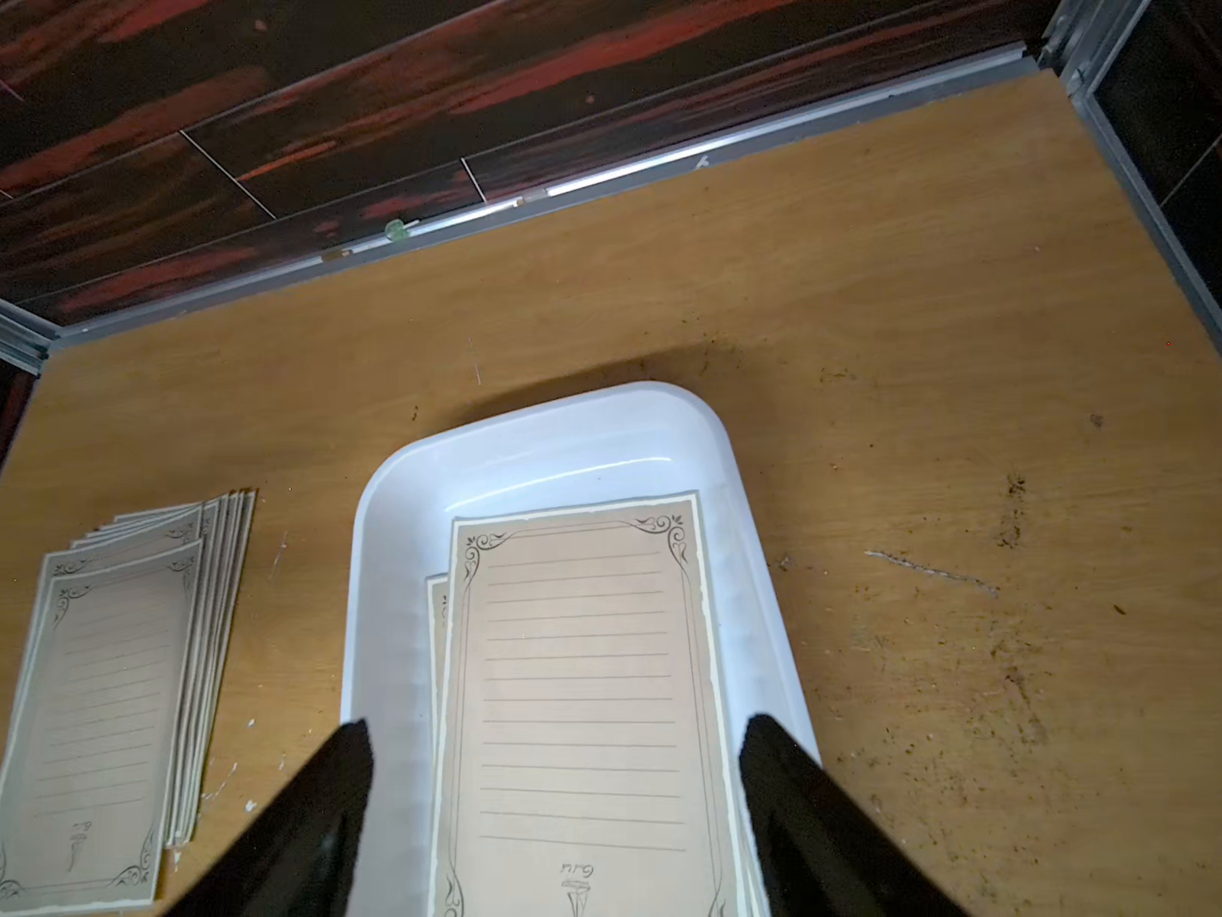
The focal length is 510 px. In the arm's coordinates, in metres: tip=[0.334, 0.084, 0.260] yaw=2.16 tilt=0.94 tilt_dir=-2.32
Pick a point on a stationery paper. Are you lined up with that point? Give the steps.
Stationery paper: pixel (582, 673)
Going straight down, the gripper lands at: (669, 725)
Gap right in the image ~ -0.052 m
Gap up in the image ~ 0.028 m
Image right, in the arm's axes = (cos(yaw), sin(yaw)) = (cos(2.16), sin(2.16)) = (-0.556, 0.831)
Image up, in the arm's axes = (-sin(yaw), cos(yaw)) = (-0.831, -0.556)
Move = gap right * image right + gap up * image up = -0.052 * (-0.556, 0.831) + 0.028 * (-0.831, -0.556) = (0.006, -0.059) m
Target = tip + move = (0.334, 0.084) + (0.006, -0.059) = (0.340, 0.025) m
Length of the move = sqrt(0.006**2 + (-0.059)**2) = 0.059 m
Lined up (within 0.02 m)? 0.059 >= 0.02, so no
